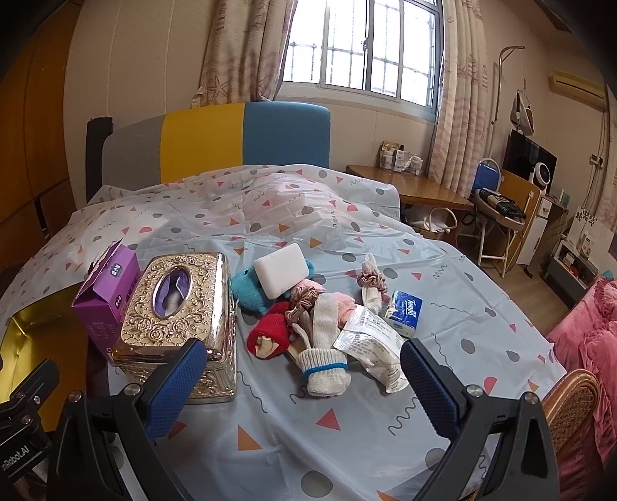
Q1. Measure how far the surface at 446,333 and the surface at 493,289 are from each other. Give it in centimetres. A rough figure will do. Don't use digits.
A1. Twenty-five centimetres

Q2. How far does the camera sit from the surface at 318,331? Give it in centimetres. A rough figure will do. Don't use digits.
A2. Twenty-seven centimetres

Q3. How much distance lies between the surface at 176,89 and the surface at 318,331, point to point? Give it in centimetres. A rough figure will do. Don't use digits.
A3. One hundred thirty-five centimetres

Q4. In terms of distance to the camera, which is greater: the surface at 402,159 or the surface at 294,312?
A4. The surface at 402,159

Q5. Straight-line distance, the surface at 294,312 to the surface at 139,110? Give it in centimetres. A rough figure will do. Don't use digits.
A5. One hundred forty centimetres

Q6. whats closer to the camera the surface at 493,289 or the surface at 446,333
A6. The surface at 446,333

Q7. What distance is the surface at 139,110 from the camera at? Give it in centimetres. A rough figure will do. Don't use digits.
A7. Eighty-four centimetres

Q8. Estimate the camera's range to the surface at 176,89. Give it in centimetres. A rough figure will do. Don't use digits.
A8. Eighty-four centimetres

